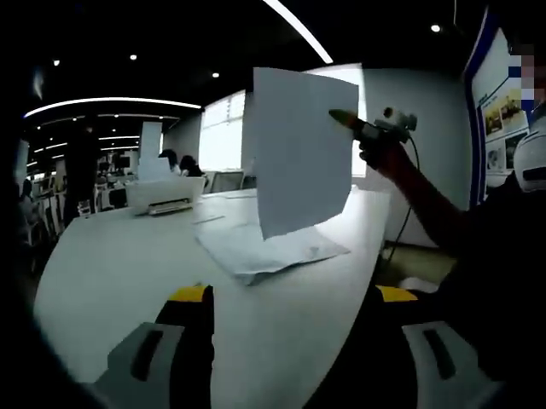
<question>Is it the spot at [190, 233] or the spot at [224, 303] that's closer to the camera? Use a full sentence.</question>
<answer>Looking at the spot at [190, 233] and the spot at [224, 303], what sits nearer the lens is the spot at [224, 303].</answer>
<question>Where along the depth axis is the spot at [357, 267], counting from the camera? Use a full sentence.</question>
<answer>From where the picture was taken, the spot at [357, 267] is about 34.1 centimetres away.</answer>
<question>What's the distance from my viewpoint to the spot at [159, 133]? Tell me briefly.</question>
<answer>The spot at [159, 133] is at a depth of 425.8 centimetres.</answer>
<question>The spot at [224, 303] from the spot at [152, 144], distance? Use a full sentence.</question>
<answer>From the spot at [224, 303] to the spot at [152, 144] it is 588.8 centimetres.</answer>
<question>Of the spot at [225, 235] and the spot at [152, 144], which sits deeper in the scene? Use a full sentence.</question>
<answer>Comparing how far the spot at [225, 235] and the spot at [152, 144] are from the camera, the farther is the spot at [152, 144].</answer>
